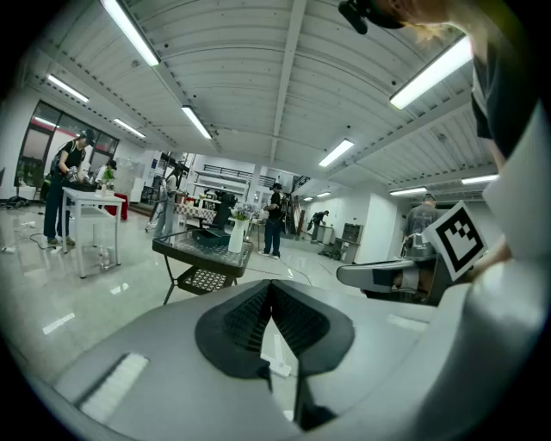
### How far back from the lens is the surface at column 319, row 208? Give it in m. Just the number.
6.25

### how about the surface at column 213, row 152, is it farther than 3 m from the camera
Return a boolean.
True

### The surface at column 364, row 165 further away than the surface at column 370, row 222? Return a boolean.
False

